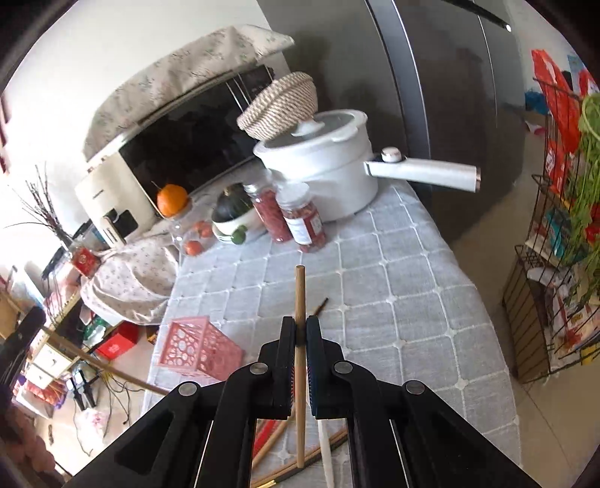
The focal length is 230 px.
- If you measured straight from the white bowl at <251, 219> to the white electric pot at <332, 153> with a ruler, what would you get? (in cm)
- They're about 21.6 cm apart.
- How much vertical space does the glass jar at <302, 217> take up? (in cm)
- Its top is 11.6 cm up.
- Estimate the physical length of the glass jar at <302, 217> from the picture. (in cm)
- Roughly 12.8 cm at its longest.
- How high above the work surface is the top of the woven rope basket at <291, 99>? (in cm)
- Its top is 28.2 cm up.
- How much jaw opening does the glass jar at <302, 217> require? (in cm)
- Looks like 5.5 cm.
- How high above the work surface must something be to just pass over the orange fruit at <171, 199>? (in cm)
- Its top is 19.0 cm up.
